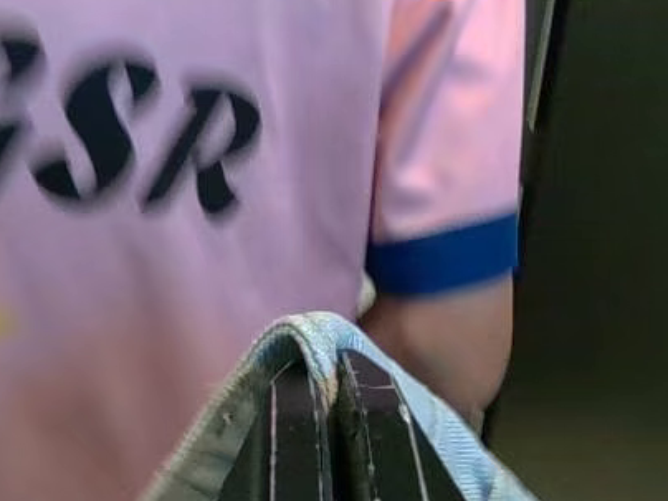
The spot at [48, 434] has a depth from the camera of 25 centimeters.
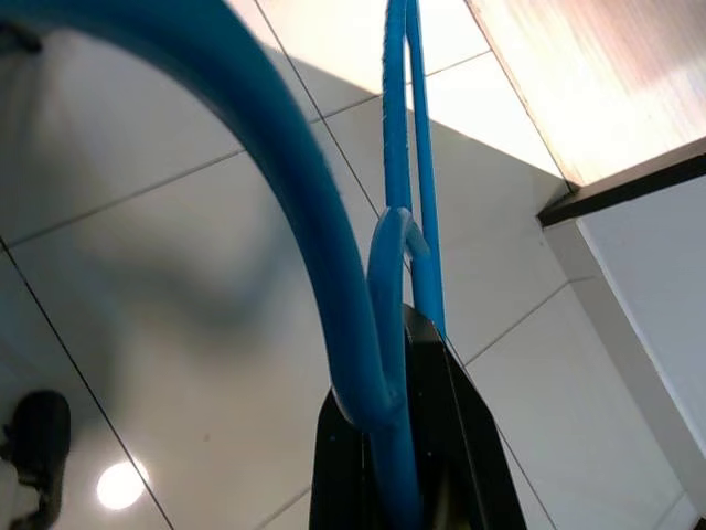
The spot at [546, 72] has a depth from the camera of 106 centimeters.
